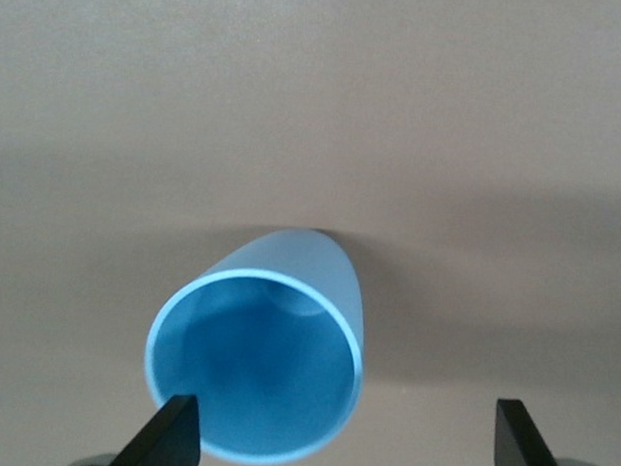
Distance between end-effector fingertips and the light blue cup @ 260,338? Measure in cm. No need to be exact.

11 centimeters

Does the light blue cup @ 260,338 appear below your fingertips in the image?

no

